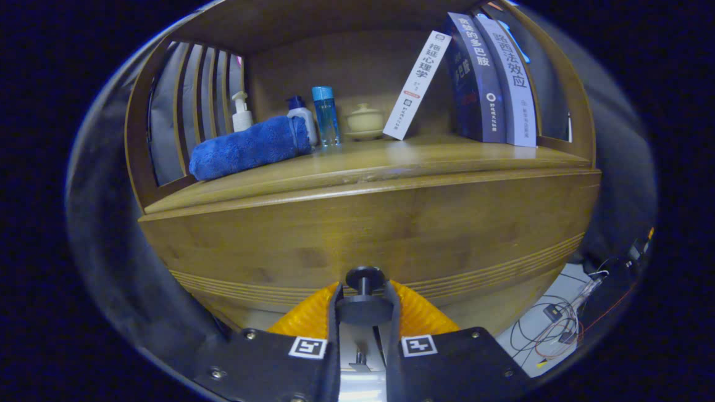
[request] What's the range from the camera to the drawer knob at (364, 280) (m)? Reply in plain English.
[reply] The drawer knob at (364, 280) appears at a camera distance of 0.126 m.
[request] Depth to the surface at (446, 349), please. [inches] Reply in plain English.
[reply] Measured from the camera, the surface at (446, 349) is 1.9 in away.
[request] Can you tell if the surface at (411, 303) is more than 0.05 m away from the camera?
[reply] Yes.
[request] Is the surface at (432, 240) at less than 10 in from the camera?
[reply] Yes.
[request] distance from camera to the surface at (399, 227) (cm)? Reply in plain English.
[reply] The distance from the camera to the surface at (399, 227) is 11.8 cm.
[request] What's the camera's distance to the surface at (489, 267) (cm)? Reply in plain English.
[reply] The surface at (489, 267) has a depth from the camera of 13.1 cm.
